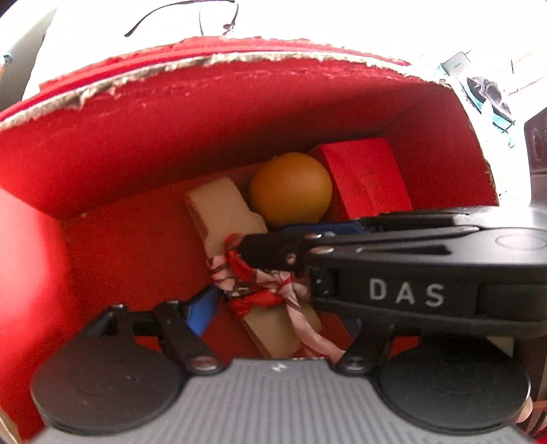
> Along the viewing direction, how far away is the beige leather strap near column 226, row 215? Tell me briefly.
Close to 16 centimeters.
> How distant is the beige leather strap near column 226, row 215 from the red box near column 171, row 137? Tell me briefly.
6 centimeters
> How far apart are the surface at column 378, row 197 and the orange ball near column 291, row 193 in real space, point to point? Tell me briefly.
That's roughly 8 centimeters.
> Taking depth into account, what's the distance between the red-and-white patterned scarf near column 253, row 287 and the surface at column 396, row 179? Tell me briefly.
Around 16 centimeters.
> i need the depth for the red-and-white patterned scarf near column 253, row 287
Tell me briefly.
15 centimeters or so.
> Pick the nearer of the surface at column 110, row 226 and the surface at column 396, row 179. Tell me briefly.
It's the surface at column 110, row 226.
